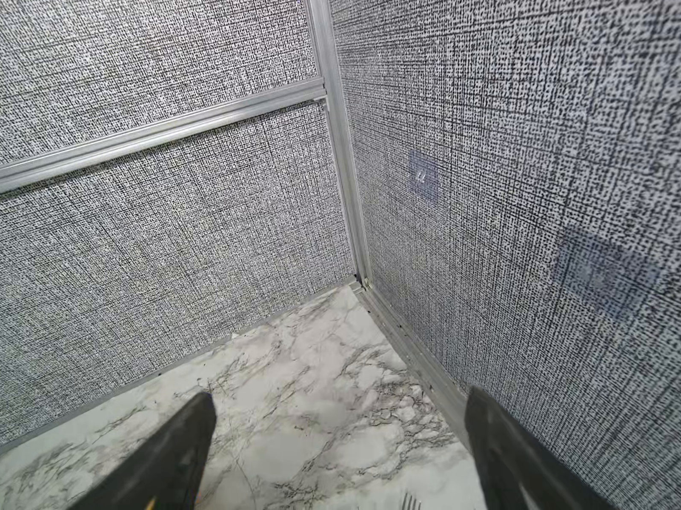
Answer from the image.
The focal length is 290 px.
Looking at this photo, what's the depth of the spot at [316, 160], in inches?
25.8 inches
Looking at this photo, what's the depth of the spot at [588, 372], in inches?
11.6 inches
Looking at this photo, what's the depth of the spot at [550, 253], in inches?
11.0 inches
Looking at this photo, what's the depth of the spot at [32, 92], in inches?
16.7 inches
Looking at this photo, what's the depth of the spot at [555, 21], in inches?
8.0 inches
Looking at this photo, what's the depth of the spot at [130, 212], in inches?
21.9 inches
